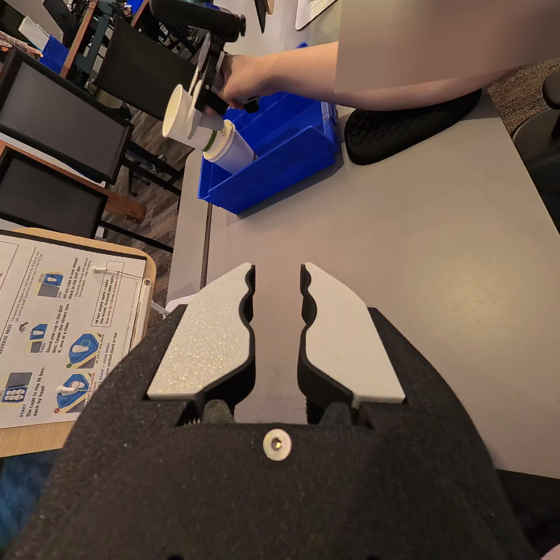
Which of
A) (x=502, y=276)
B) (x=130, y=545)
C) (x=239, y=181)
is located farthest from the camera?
(x=239, y=181)

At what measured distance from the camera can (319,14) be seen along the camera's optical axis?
2.116 ft

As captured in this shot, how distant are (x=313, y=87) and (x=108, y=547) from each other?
0.46m

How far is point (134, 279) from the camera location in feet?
1.51

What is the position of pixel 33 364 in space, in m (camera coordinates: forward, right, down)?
(0.355, -0.372, 0.128)

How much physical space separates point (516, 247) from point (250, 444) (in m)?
0.34

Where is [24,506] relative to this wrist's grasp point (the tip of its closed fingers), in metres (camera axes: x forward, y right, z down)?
(2.815, -3.215, 2.864)

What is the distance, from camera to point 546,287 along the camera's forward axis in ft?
0.77

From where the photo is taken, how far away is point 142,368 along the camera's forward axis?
0.07m

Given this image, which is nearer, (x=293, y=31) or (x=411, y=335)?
(x=411, y=335)

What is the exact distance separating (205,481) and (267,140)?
2.174ft

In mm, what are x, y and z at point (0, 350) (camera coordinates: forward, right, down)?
(341, -407, 102)

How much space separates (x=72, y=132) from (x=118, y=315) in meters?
0.73

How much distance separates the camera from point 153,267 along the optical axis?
0.49 meters

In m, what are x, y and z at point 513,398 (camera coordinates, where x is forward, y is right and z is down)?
(0.229, 0.228, 0.115)

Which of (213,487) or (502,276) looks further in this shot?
(502,276)

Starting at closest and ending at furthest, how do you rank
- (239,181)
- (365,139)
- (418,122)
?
(418,122) → (365,139) → (239,181)

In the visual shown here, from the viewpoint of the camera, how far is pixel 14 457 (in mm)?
3722

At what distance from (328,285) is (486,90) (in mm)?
424

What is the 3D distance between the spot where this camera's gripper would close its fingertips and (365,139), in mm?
363

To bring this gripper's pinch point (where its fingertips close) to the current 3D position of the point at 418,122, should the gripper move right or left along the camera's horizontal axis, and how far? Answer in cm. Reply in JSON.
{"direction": "right", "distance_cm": 20.3}

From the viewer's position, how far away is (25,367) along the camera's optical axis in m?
0.35

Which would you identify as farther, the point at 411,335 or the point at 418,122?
the point at 418,122

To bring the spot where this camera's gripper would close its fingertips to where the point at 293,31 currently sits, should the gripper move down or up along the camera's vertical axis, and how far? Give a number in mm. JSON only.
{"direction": "up", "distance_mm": 739}

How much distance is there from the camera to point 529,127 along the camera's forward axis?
83.0cm

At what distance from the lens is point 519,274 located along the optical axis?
25.0 cm

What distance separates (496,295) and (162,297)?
2.33m
